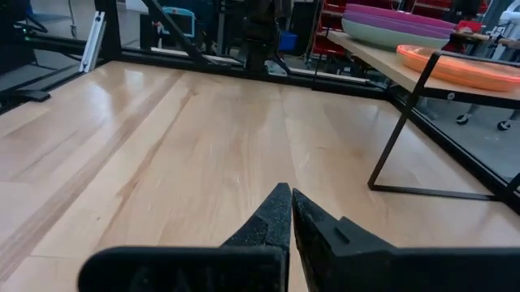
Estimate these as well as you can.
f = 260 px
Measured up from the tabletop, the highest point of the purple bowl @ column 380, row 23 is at 18.5 cm.
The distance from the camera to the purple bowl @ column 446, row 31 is 42.1 cm.
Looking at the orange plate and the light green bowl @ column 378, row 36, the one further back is the light green bowl.
